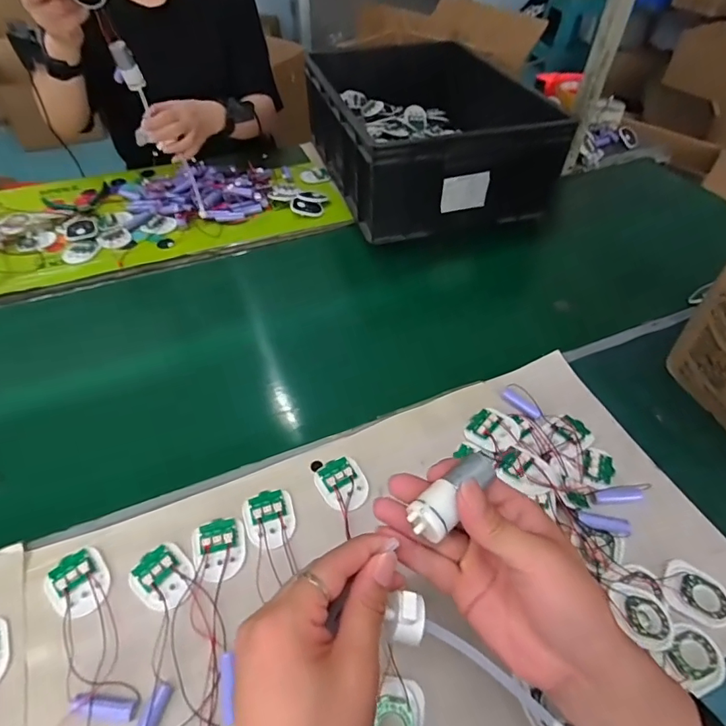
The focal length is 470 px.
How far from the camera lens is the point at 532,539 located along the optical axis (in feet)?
0.873

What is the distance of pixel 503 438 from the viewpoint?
0.520 meters

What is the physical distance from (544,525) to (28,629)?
44.7 centimetres

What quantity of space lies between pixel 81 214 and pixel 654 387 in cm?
96.5

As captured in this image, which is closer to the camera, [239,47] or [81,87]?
[81,87]

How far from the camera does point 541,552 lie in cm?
26.2

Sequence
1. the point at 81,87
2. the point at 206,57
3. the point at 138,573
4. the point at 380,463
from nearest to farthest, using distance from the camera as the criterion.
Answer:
the point at 138,573, the point at 380,463, the point at 81,87, the point at 206,57

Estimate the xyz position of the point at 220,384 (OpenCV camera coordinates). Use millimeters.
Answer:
(-290, 43, 950)

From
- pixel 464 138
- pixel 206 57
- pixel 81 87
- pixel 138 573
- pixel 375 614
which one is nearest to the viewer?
pixel 375 614

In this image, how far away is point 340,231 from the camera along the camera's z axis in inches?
36.31

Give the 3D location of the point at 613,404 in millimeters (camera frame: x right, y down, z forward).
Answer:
(309, 51, 578)

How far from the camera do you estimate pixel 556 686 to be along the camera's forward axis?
10.60 inches

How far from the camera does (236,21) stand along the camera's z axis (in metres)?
1.021

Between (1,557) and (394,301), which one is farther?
(394,301)

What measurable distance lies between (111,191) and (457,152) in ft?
2.172

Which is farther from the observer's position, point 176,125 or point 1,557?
point 176,125

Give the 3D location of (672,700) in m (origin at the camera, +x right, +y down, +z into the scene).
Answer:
(0.176, 0.192, 0.267)

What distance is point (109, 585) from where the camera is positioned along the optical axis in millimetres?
430

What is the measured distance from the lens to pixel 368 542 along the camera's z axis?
27.1cm

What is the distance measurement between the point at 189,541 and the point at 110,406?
46.3 centimetres

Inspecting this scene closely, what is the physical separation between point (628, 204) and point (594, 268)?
18.1cm

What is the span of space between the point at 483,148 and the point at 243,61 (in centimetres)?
66.8

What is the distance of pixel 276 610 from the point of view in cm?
23.1
